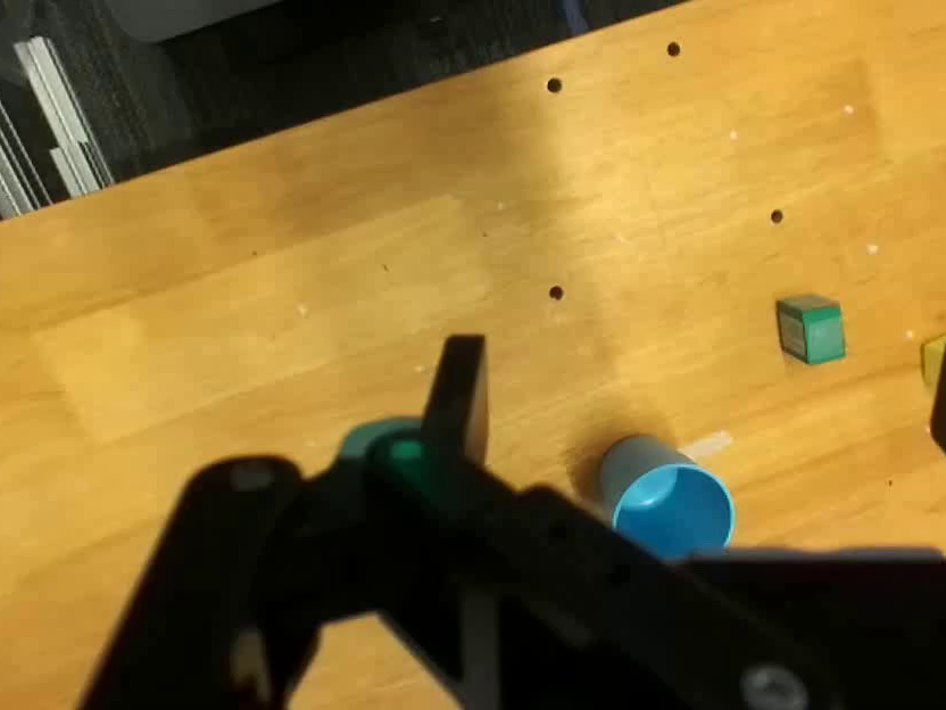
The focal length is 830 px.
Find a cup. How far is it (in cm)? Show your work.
Location: (674, 511)
Opposite edges: (601, 461), (730, 543)
Size in the image = √((730 − 601)² + (543 − 461)²) = 153 px
Physical size ≈ 10.4 cm
Depth = focal length × physical size / size in the image = 830 × 10.4 / 153 = 56.4 cm
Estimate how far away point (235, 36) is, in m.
1.08
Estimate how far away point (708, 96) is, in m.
0.57
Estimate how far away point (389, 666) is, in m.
0.62
